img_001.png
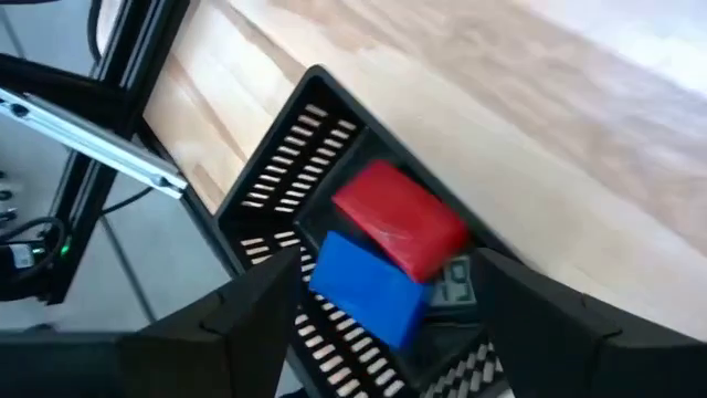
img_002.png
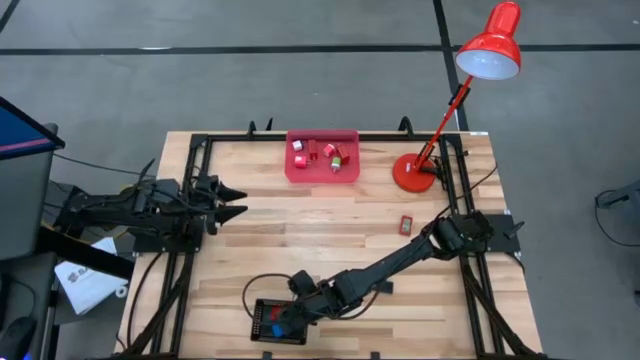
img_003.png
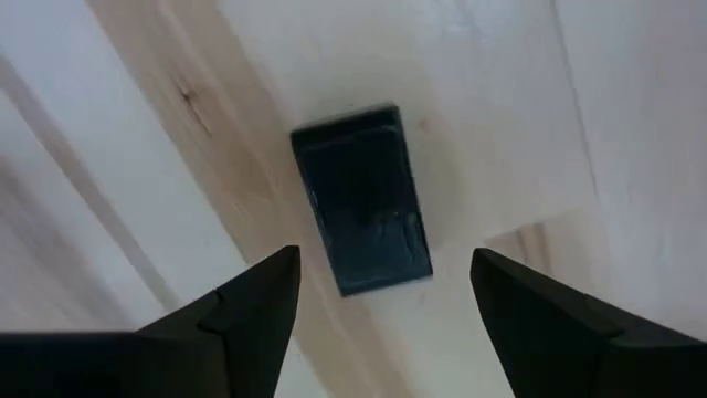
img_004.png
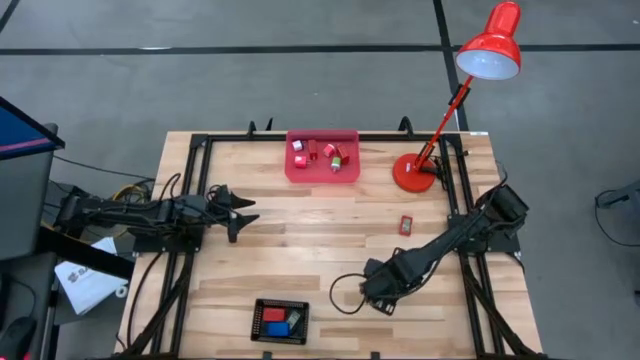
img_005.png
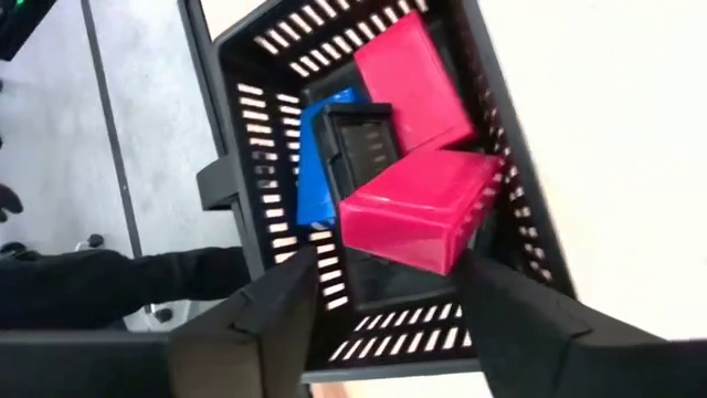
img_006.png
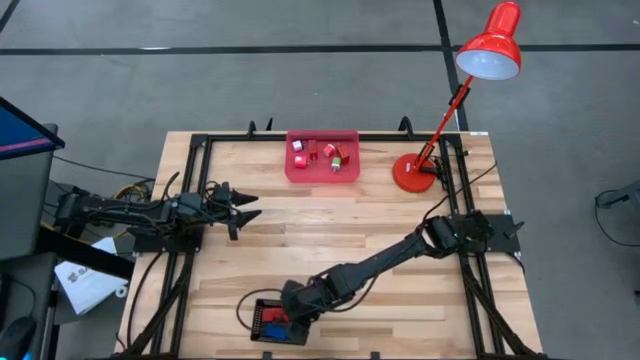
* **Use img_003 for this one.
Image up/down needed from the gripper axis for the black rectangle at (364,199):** up
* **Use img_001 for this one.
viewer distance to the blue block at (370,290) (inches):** 7
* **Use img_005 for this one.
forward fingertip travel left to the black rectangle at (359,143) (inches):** 2
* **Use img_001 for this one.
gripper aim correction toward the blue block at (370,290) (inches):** left 0, down 2
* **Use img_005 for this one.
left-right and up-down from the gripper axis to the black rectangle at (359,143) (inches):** left 0, up 1
